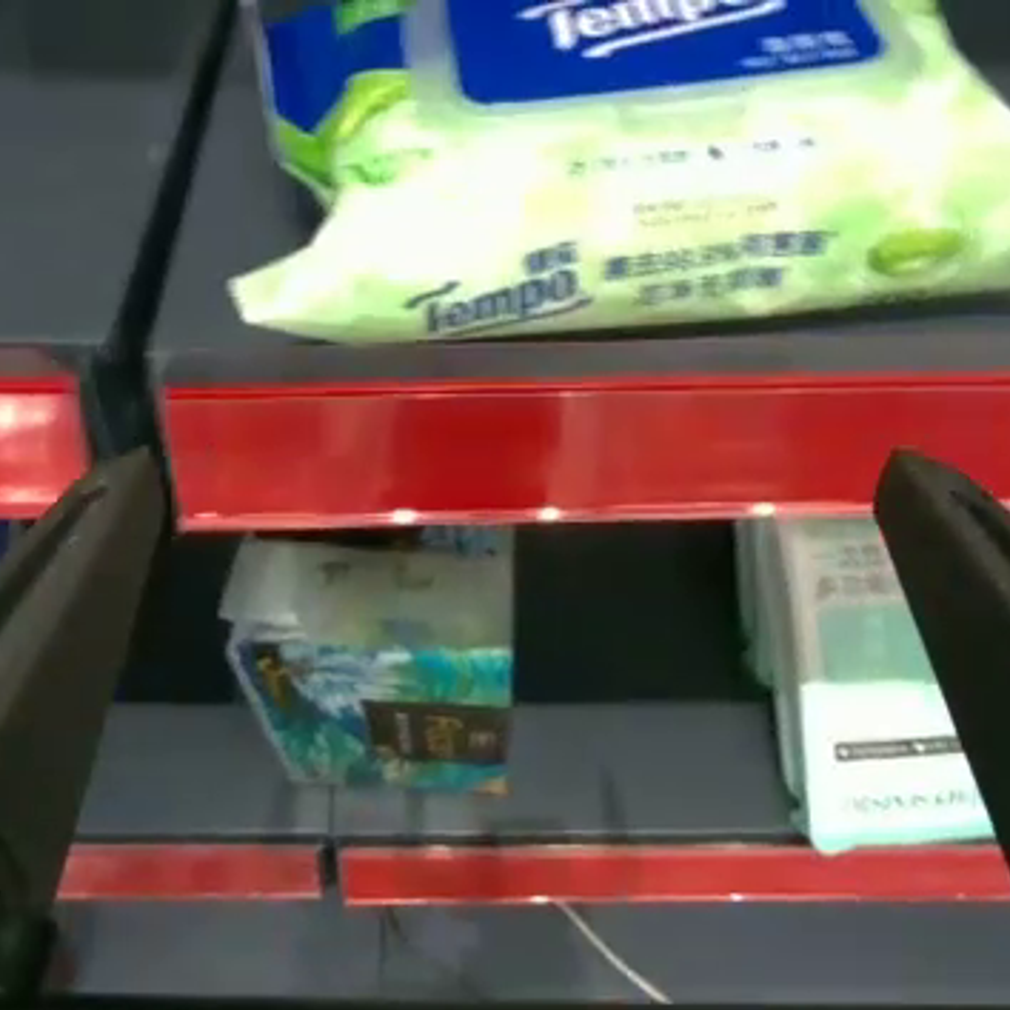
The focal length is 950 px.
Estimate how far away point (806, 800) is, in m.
0.547
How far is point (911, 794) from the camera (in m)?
0.543
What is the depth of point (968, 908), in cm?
62.1
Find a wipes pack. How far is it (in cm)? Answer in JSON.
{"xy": [589, 161], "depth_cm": 20.3}
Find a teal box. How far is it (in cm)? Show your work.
Pixel: (372, 629)
Opposite edges: (231, 662), (510, 669)
Apparent span = sqrt((510 - 231)^2 + (669 - 662)^2) = 279 px
True span ≈ 13.4 cm
Distance from the camera = focal length * true span / apparent span = 950 * 13.4 / 279 = 45.6 cm
